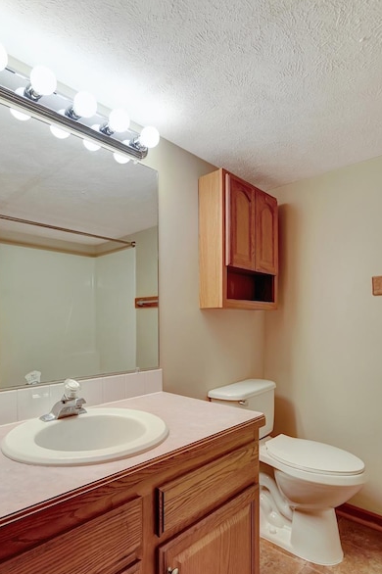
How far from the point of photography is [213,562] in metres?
0.92

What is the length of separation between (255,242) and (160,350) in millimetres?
866

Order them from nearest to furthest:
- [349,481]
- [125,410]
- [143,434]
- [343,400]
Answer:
1. [143,434]
2. [125,410]
3. [349,481]
4. [343,400]

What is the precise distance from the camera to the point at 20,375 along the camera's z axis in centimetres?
110

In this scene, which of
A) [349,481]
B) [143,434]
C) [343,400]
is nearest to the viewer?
[143,434]

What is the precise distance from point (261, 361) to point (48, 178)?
5.67 feet

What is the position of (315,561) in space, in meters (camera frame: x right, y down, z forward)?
(0.61, 1.36, 1.44)

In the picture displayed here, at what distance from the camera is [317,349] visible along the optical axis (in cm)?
207

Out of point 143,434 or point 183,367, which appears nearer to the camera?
point 143,434

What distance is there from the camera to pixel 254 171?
2.14 meters

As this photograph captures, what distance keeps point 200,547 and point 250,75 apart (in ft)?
5.37

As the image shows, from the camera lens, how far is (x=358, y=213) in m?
2.01

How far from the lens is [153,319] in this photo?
1563 mm

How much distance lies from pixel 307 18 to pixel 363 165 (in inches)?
43.5

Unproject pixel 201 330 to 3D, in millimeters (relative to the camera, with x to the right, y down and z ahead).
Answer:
(55, 270, 1832)

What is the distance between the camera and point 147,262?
1570 mm

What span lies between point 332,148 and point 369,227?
489 mm

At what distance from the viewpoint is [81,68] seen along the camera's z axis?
129 cm

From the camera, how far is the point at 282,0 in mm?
1069

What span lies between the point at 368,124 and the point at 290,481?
1.73 m

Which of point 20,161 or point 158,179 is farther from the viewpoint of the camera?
point 158,179

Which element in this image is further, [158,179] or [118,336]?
[158,179]

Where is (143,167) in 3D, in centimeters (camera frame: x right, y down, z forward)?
(-23, -54, 163)
